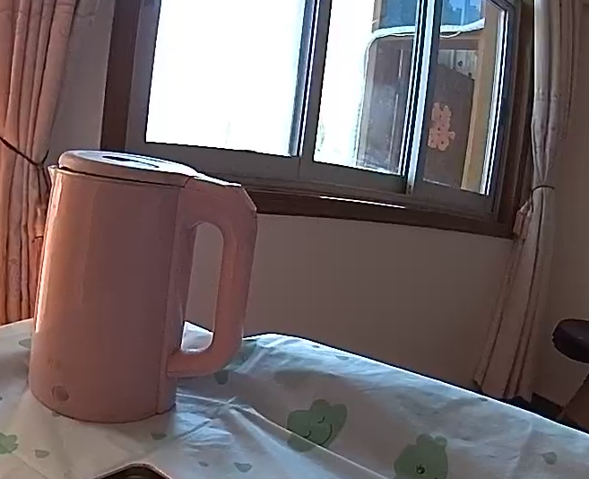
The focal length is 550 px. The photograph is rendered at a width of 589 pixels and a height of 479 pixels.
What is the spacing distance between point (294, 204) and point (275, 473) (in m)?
1.166

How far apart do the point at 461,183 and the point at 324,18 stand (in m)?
1.005

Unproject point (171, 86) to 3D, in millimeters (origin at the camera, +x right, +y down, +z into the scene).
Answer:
(-290, -391, 1316)

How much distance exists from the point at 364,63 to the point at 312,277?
0.741m

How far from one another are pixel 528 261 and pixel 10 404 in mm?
2213

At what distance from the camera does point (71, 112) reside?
1.038m

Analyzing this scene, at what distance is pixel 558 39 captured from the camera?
81.76 inches

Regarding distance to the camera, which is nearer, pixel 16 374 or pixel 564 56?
pixel 16 374

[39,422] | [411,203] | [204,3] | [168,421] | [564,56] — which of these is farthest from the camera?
[564,56]

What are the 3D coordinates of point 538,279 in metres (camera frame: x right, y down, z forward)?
(1.068, 0.124, 2.250)

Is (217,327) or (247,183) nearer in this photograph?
(217,327)

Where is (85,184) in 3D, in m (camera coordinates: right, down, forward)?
(-0.158, -0.048, 0.405)

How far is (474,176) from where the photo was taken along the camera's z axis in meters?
2.285

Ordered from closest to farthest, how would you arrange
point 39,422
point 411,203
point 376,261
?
point 39,422, point 376,261, point 411,203

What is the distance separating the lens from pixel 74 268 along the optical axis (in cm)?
41.6

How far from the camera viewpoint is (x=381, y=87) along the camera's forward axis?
72.08 inches

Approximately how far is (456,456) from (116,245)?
1.028 feet

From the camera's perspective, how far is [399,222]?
181.9 centimetres

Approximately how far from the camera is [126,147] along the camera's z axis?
1.174 meters

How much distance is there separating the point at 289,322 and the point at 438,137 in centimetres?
99.5

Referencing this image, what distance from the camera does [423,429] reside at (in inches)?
16.43

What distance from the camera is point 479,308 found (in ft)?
7.463

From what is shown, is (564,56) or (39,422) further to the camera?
(564,56)
